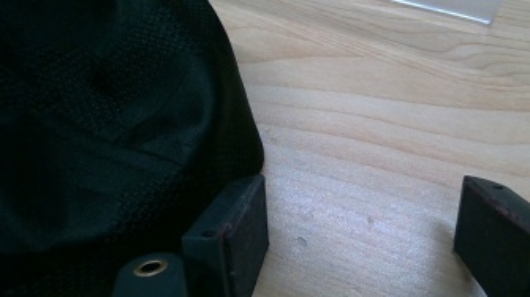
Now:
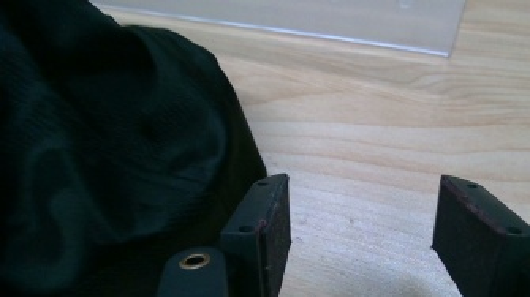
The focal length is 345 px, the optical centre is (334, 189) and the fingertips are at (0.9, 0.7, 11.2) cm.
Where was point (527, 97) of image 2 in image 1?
out of view
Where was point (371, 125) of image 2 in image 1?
[394, 100]
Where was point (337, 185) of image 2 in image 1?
[353, 173]
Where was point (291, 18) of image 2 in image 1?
out of view
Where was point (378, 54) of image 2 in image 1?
[405, 15]
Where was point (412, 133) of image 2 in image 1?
[445, 114]
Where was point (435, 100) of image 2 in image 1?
[474, 76]
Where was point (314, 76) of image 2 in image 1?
[325, 34]
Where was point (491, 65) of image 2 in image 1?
out of view
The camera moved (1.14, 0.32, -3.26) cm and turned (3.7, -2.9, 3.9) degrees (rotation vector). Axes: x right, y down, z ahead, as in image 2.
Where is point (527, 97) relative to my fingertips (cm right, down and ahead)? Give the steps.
Match in image 1: out of view, so can't triangulate
Depth: about 17.5 cm
Right of the camera = (x - centre x) * depth / focal length = (527 - 334) * 17.5 / 345 = 9.8 cm
Down from the camera = (y - centre y) * depth / focal length = (97 - 189) * 17.5 / 345 = -4.7 cm
From the fingertips = (right, down, depth) - fingertips = (9.8, -4.7, 17.5) - (0.9, 0.7, 11.2) = (8.9, -5.4, 6.3) cm
Would the fingertips close on that exact spot? no
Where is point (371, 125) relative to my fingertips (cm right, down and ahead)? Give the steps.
Match in image 1: (394, 100)
Lens distortion: small
Without the rotation = (394, 100) rotated by (-3.7, 2.9, -3.9) degrees = (406, 118)
Disparity in x = 406 - 371 = 35 px
Pixels from centre = 406 - 334 = 72 px
Depth = (focal length * move right - pixels from centre * move ahead) / disparity = (345 * 1.14 - 72 * (-3.26)) / 35 = (393.3 - (-234.72)) / 35 = 628.02 / 35 = 17.9 cm
Right of the camera = (x - centre x) * depth / focal length = (371 - 334) * 17.9 / 345 = 1.9 cm
Down from the camera = (y - centre y) * depth / focal length = (125 - 189) * 17.9 / 345 = -3.3 cm
From the fingertips = (right, down, depth) - fingertips = (1.9, -3.3, 17.9) - (0.9, 0.7, 11.2) = (1.0, -4.0, 6.7) cm
Would the fingertips close on that exact spot? no
